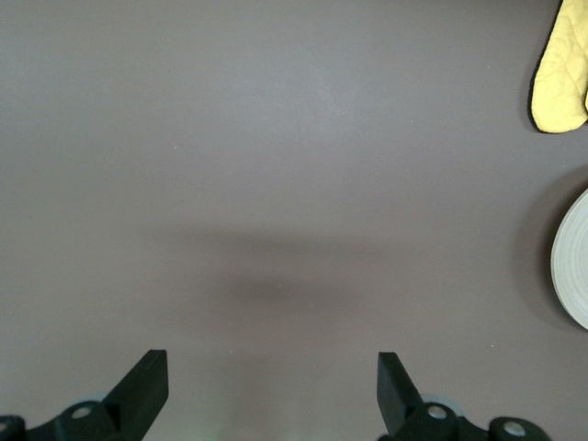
<question>In this picture, how far from the camera is point x=350, y=322? Measure in centimetres. Round it. Number only.</question>
<answer>61</answer>
<question>I need to know if point x=337, y=353 is closer than 30 centimeters to the camera.</question>
<answer>no</answer>
<question>Let me know the depth of point x=104, y=302. Measure in centimetres. Round it. Number only.</question>
<answer>61</answer>
<question>Point x=16, y=79 — depth? Measure in centimetres. Round it. Number only.</question>
<answer>54</answer>
<question>Which one's further back, point x=543, y=28 or point x=556, y=333?</question>
<answer>point x=556, y=333</answer>
<question>What is the true 3D distance from point x=337, y=353 to point x=556, y=333? Measure in centimetres. Round it. Number only.</question>
<answer>38</answer>
<question>I want to know how far point x=247, y=215 is from the camera. Measure in centimetres. Round it. Number only.</question>
<answer>57</answer>
